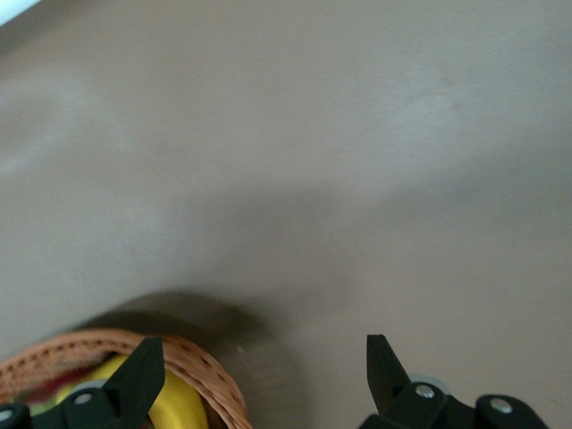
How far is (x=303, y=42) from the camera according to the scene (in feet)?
0.959

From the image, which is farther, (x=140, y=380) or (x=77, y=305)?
(x=77, y=305)

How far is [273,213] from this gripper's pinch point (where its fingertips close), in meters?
0.161

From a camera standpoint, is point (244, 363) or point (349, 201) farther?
point (244, 363)

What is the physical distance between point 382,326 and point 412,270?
0.194ft

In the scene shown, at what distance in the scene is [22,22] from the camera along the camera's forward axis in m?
0.315

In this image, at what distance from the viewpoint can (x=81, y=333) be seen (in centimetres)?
27.7

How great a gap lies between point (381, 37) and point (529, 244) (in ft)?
0.709

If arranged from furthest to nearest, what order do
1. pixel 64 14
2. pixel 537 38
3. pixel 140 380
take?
pixel 64 14, pixel 537 38, pixel 140 380

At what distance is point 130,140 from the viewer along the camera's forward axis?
1.042 ft

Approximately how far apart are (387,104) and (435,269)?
15.0cm

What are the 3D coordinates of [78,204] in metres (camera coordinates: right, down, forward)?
(-0.202, -0.011, 0.330)

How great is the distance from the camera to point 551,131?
28.2 cm

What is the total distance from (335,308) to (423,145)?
16.4 centimetres

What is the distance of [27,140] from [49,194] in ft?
0.178

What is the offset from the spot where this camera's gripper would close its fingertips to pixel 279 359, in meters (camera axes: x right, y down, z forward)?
(0.002, 0.078, 0.166)

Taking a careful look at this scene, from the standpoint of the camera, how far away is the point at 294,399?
0.333 meters

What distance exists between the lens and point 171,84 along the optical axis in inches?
12.12

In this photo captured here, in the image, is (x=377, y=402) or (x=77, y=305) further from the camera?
(x=77, y=305)

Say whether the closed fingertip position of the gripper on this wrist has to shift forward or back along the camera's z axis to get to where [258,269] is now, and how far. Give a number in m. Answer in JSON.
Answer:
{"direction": "forward", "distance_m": 0.157}

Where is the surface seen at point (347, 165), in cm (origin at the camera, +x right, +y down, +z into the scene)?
(5.1, -4.4, 30.1)

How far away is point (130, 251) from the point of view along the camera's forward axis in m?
0.331

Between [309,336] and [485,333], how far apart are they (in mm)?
158

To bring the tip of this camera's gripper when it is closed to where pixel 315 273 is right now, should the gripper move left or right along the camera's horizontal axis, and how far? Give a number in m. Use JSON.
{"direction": "right", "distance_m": 0.036}

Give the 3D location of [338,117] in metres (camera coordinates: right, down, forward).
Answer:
(0.043, -0.085, 0.297)

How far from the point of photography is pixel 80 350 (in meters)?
0.277

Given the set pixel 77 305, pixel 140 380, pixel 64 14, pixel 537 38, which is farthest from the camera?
pixel 77 305
